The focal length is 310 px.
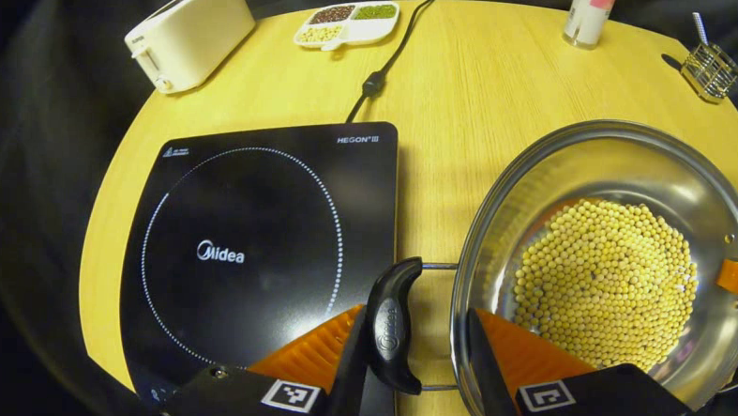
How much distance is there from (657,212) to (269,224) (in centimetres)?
31.8

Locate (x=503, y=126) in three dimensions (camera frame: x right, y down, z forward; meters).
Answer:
(0.137, -0.095, 0.276)

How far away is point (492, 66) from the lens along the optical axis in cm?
32.0

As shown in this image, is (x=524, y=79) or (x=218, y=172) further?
(x=524, y=79)

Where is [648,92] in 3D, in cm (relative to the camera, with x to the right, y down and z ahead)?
(39.6, -18.5, 25.9)

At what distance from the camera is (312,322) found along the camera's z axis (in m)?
0.178

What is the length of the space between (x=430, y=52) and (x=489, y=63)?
81mm

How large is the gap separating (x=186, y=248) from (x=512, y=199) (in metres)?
0.250

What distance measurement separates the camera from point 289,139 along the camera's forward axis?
0.798 feet

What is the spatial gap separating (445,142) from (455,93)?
8.1 centimetres

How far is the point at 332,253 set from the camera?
0.642 feet

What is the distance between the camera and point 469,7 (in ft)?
1.308

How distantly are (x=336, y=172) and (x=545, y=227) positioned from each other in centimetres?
16.2

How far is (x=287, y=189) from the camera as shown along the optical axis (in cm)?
22.2

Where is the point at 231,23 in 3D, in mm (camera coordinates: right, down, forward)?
(-261, -347, 391)

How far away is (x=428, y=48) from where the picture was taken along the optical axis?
1.153 feet

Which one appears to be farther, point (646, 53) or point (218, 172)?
point (646, 53)

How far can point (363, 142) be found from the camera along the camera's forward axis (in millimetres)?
228

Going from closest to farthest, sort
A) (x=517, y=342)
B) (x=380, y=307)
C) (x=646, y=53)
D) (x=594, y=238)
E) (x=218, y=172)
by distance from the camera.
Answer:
(x=517, y=342)
(x=380, y=307)
(x=594, y=238)
(x=218, y=172)
(x=646, y=53)

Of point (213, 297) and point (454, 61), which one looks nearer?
point (213, 297)

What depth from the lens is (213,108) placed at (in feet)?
1.208

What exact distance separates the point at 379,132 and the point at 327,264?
0.120m

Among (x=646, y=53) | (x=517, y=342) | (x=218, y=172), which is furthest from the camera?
(x=646, y=53)
